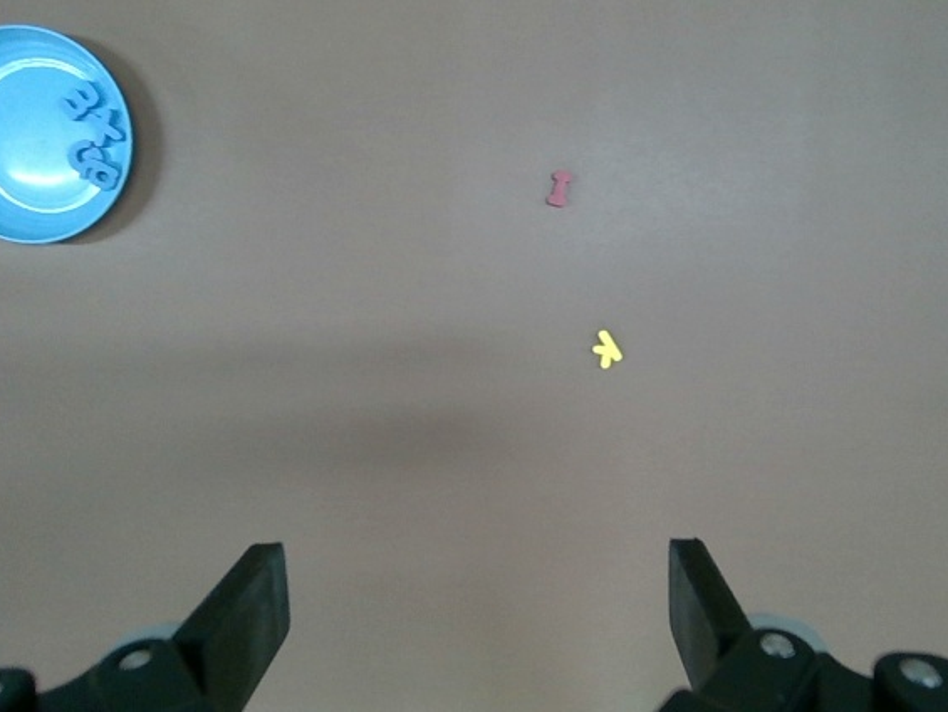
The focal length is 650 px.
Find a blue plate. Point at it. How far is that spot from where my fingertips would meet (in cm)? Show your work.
Where the fingertips would meet: pixel (479, 548), depth ≈ 16.4 cm
Blue plate: pixel (57, 140), depth ≈ 61.6 cm
Ahead = object depth - fingertip depth = 61.6 - 16.4 = 45.2 cm
Right of the fingertips ≈ -43.4 cm
Down from the fingertips ≈ -22.4 cm
Total distance = √(ahead² + right² + down²) = √(45.2² + (-43.4)² + (-22.4)²) = 66.5 cm
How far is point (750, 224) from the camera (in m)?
0.616
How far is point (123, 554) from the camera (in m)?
0.663
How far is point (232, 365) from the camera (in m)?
0.640
